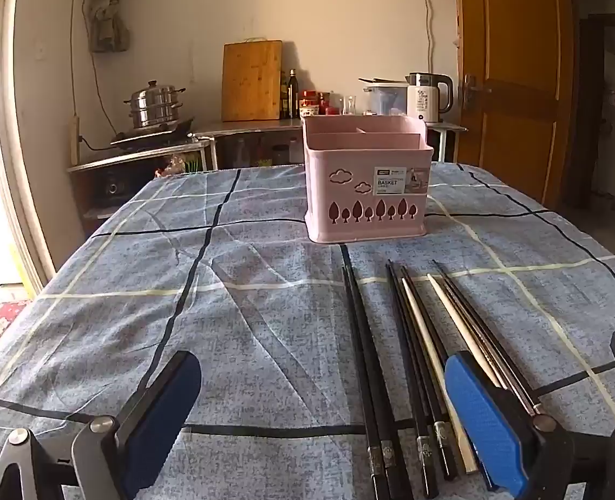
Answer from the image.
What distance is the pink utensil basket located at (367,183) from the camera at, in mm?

364 mm.

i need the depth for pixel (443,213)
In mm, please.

451 mm.

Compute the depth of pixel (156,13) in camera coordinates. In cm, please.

135.0 cm.

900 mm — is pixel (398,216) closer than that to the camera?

Yes.

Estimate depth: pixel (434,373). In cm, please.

20.5 cm.

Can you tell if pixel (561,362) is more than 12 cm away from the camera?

Yes.

